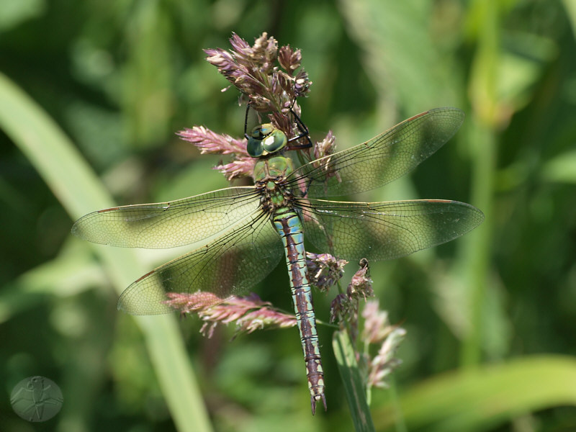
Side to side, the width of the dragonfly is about 101 mm.
